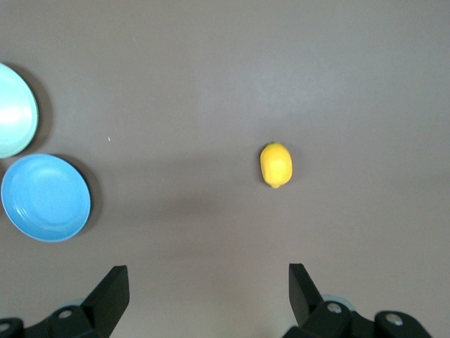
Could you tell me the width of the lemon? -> 6.0 cm
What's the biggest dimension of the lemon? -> 8.7 cm
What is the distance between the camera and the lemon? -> 52.7 cm
